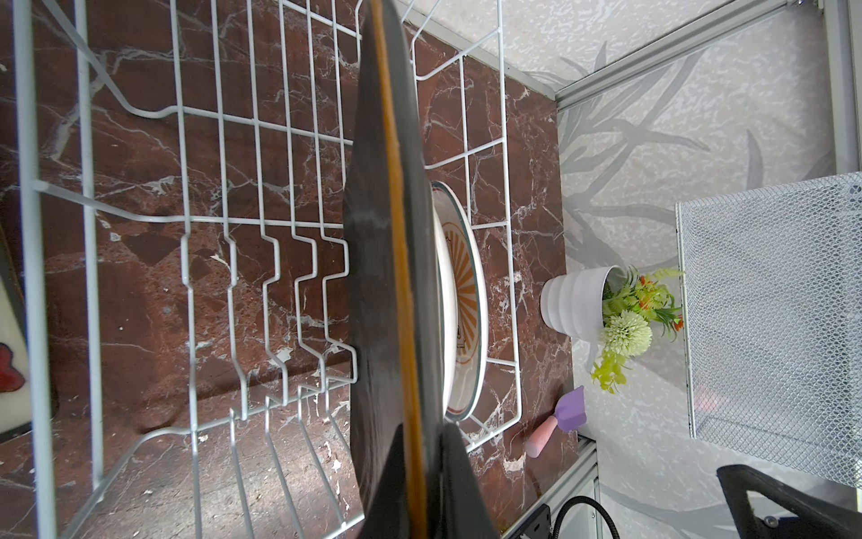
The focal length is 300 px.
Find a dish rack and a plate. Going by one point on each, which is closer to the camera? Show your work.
Dish rack: at (297, 395), depth: about 27.2 cm
Plate: at (471, 356), depth: about 20.0 cm
Depths: 20.0 < 27.2
Closer to the camera: plate
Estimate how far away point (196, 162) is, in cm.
25.1
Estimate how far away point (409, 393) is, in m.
0.065
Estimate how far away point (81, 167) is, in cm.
19.2
